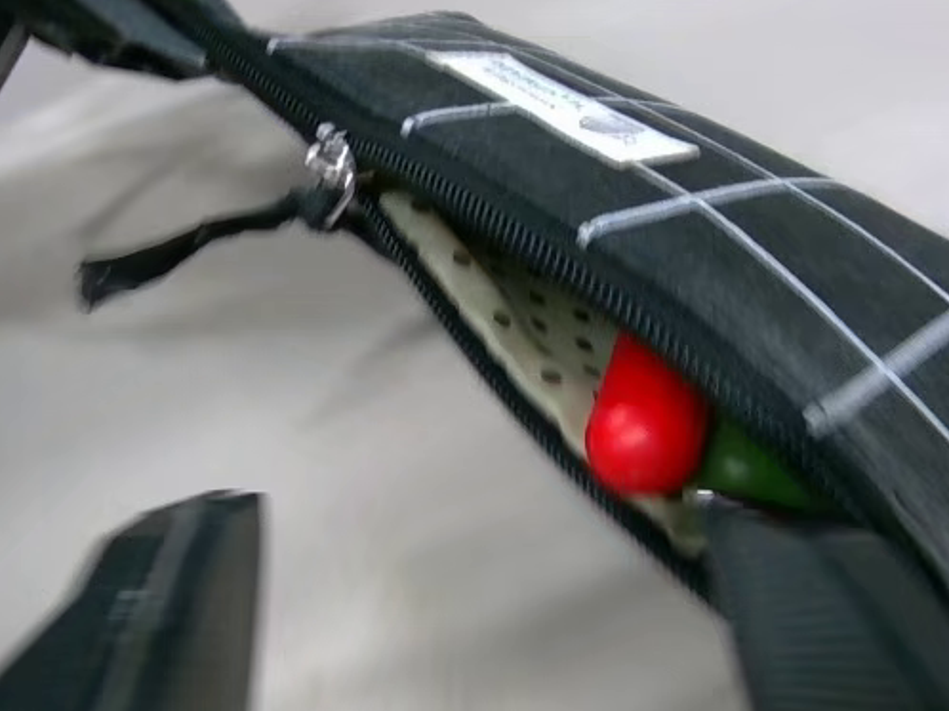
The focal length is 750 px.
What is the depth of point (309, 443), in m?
0.190
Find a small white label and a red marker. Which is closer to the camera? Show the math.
Small white label: pixel (612, 136), depth ~ 14.0 cm
Red marker: pixel (646, 426), depth ~ 10.9 cm
Comparison: 10.9 < 14.0
Closer to the camera: red marker
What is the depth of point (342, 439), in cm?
18.8
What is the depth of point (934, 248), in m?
0.134
